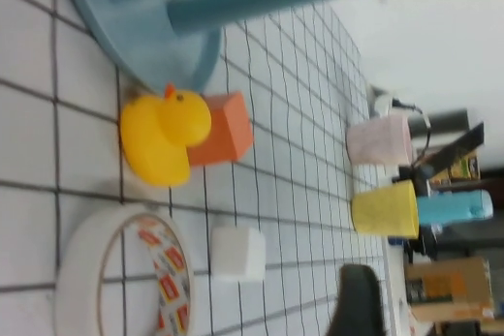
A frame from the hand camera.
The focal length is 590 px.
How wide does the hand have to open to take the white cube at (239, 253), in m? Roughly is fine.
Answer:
The estimated width of the white cube at (239, 253) is 0.04m.
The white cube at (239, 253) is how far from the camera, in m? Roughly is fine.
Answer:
The estimated depth of the white cube at (239, 253) from the camera is 0.39m.
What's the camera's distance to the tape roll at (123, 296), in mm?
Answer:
The estimated depth of the tape roll at (123, 296) from the camera is 299mm.
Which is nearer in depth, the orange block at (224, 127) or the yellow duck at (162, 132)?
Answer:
For the orange block at (224, 127) versus the yellow duck at (162, 132), closer to the camera is the yellow duck.
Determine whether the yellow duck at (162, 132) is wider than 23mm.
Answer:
Yes.
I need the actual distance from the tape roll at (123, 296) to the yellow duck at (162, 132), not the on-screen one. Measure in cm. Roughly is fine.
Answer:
The distance separating the tape roll at (123, 296) and the yellow duck at (162, 132) is roughly 9cm.
